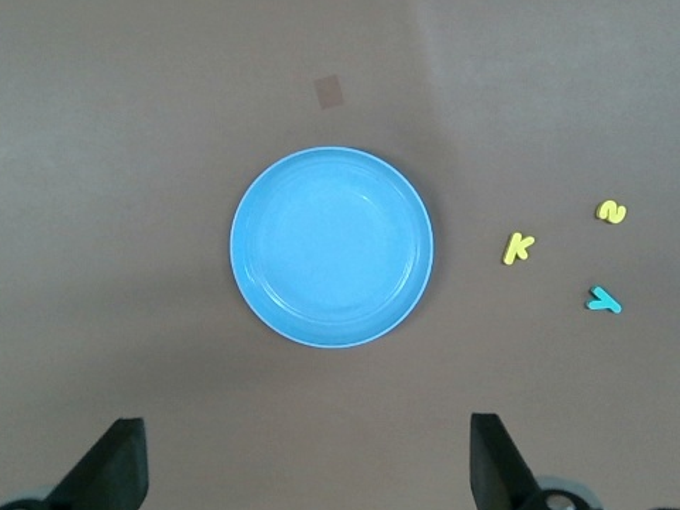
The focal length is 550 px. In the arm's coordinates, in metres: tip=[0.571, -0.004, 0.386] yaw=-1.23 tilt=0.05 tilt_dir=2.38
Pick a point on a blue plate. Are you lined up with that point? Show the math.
Blue plate: at (332, 245)
Spot straight below the gripper: (354, 237)
Offset right in the picture: about -0.022 m
Offset up in the picture: about -0.007 m
Picture right, in the arm's axes = (cos(yaw), sin(yaw)) = (cos(-1.23), sin(-1.23)) = (0.334, -0.942)
Picture up, in the arm's axes = (-sin(yaw), cos(yaw)) = (0.942, 0.334)
Move = offset right * picture right + offset up * picture up = -0.022 * (0.334, -0.942) + (-0.007) * (0.942, 0.334) = (-0.014, 0.018) m
Target = tip + move = (0.571, -0.004) + (-0.014, 0.018) = (0.557, 0.014) m
Distance to move = sqrt((-0.014)^2 + 0.018^2) = 0.023 m
Lined up (within 0.02 m)? 0.023 >= 0.02, so no
